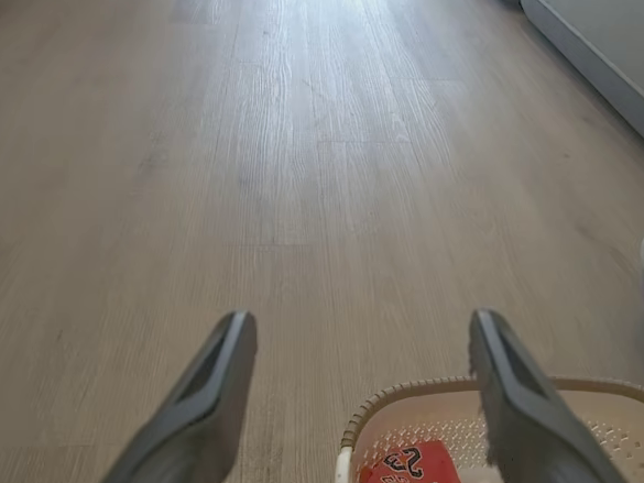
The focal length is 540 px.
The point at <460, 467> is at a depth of 0.486 m.
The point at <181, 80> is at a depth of 1.256 m.
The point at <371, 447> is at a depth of 0.434 m.
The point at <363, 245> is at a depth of 0.824 m.
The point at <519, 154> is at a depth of 1.053 m.
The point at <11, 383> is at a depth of 0.631 m.
